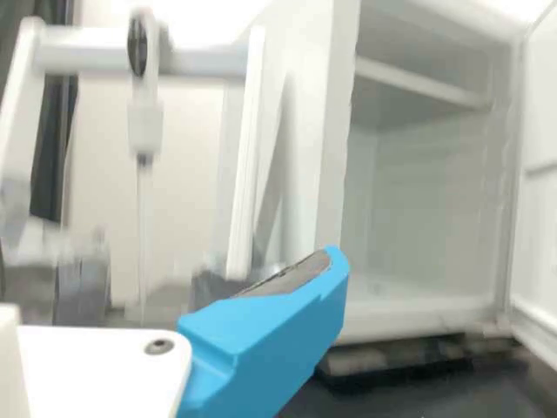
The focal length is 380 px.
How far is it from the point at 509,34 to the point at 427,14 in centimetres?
12.9

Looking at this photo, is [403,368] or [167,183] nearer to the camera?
[403,368]

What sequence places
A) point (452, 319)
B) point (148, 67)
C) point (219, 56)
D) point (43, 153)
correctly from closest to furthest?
1. point (148, 67)
2. point (219, 56)
3. point (452, 319)
4. point (43, 153)

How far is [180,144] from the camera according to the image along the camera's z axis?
1.33 m

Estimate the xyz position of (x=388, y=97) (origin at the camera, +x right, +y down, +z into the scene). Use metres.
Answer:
(0.148, -0.152, 0.525)

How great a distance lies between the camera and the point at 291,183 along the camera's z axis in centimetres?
44.4

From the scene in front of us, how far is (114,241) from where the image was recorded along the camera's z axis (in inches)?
52.91

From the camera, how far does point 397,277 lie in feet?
2.17

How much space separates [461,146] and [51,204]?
4.149ft

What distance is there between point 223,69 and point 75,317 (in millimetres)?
333

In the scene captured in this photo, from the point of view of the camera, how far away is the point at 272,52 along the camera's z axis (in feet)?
1.66

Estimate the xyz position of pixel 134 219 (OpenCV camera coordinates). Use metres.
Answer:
(-0.516, 0.040, 1.342)

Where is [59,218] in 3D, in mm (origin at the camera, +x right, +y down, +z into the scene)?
(-756, 33, 1311)

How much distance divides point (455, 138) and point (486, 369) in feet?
1.11

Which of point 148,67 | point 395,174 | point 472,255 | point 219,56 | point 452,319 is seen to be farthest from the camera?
point 395,174

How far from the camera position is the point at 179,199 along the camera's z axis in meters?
1.33

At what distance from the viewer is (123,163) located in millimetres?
1348

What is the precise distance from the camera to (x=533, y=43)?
1.631ft

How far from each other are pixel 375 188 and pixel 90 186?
1049 mm

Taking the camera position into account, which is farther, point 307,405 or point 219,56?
point 219,56

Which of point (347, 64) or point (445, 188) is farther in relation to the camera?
point (445, 188)

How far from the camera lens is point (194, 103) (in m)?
1.33

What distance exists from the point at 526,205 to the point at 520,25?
249 mm
